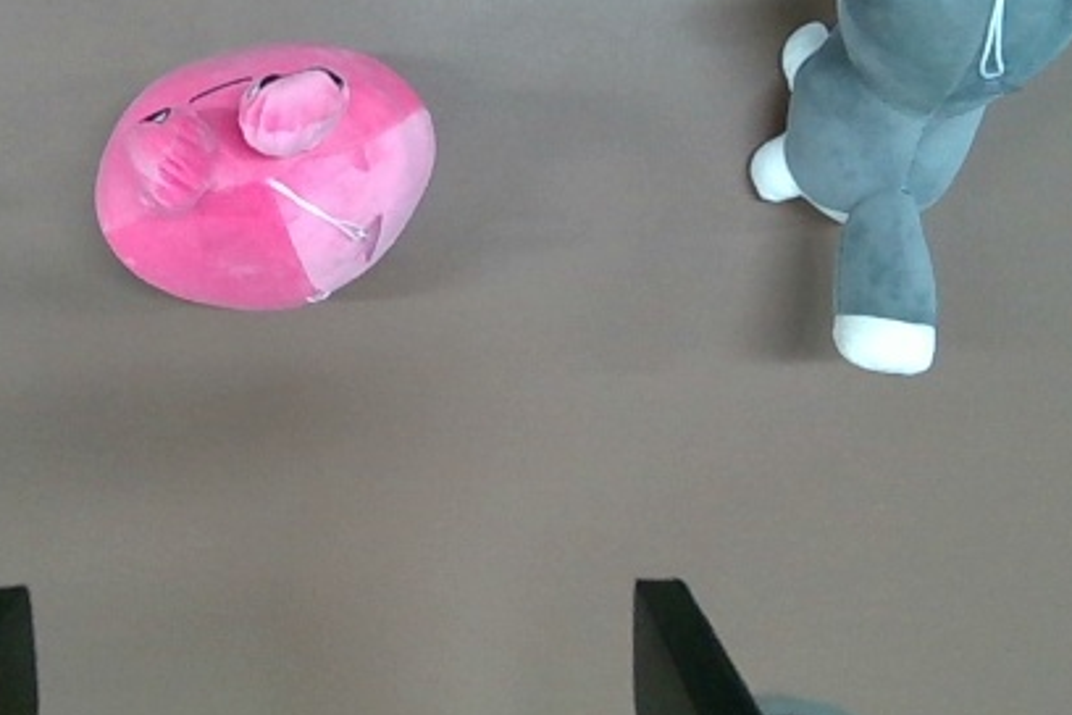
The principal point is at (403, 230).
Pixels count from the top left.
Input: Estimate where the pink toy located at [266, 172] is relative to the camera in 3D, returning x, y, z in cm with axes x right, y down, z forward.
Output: [-6.7, -2.8, 49.8]
